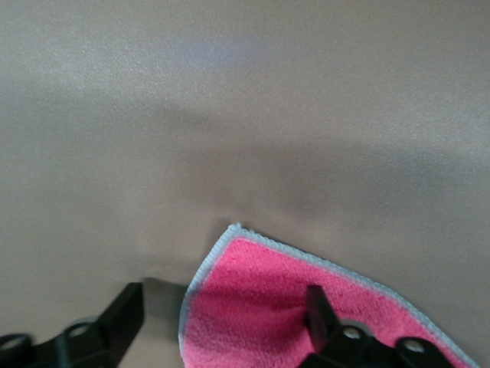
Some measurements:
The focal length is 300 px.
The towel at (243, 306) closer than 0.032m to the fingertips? Yes.
